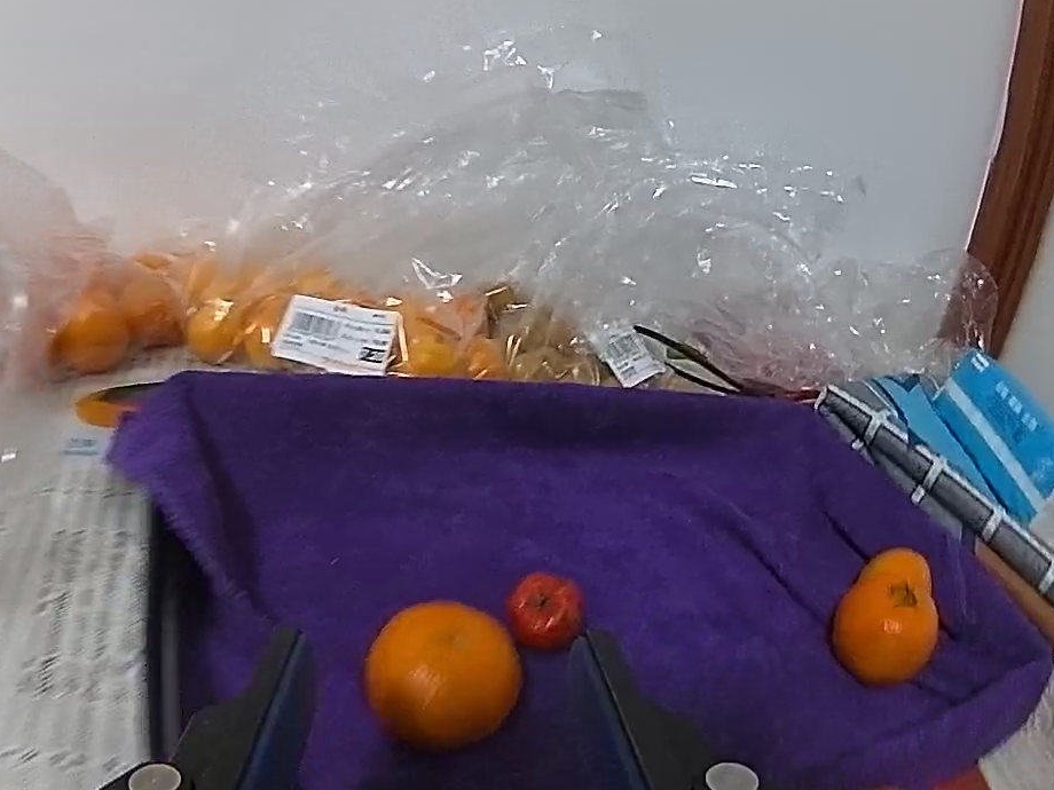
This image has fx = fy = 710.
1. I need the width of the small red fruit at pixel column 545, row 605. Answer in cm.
2.3 cm
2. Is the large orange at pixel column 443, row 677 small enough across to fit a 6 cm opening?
Yes
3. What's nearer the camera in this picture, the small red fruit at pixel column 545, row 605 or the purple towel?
The small red fruit
